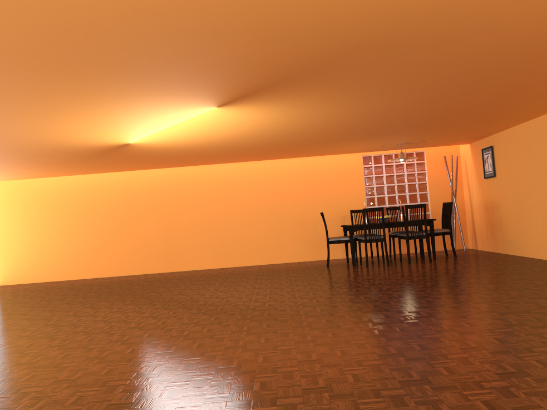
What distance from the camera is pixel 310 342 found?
2.93 m

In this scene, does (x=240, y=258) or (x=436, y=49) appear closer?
(x=436, y=49)

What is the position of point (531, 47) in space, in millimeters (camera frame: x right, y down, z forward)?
(1659, -1012, 3159)

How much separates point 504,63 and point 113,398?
324 cm

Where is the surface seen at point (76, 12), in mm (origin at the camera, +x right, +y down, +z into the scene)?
(-862, -843, 2159)

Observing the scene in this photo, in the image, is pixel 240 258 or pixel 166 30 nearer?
pixel 166 30

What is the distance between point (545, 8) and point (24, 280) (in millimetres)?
8406

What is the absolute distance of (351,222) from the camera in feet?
25.8

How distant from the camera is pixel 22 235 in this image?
8.39 meters

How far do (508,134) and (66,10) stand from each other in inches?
238

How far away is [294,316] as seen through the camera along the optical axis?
3.75 metres

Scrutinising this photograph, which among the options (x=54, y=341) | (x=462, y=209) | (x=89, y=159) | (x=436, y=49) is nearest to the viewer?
(x=436, y=49)

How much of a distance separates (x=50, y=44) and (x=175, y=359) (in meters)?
1.80

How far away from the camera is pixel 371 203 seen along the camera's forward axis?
838 centimetres

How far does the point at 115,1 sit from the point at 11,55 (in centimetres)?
89

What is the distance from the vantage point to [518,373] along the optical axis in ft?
6.96

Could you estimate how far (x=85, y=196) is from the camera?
840 cm

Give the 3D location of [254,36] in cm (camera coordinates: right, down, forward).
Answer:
(-10, -89, 260)

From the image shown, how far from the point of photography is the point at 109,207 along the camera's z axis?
8393 mm

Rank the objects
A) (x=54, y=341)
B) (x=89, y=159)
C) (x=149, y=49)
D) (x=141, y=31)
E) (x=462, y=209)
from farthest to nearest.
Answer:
(x=462, y=209) > (x=89, y=159) > (x=54, y=341) > (x=149, y=49) > (x=141, y=31)

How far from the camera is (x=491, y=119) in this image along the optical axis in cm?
580

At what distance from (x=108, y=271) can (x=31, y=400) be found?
249 inches

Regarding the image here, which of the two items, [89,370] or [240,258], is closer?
[89,370]
